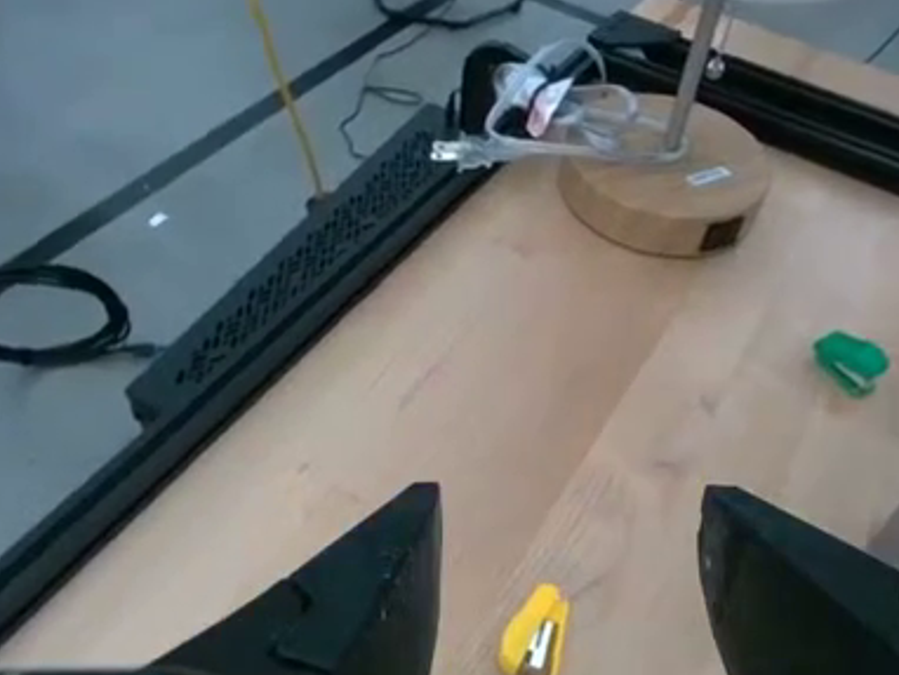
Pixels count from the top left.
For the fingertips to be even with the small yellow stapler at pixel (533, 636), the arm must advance 16.3 cm.
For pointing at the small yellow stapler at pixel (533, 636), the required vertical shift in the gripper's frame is down.
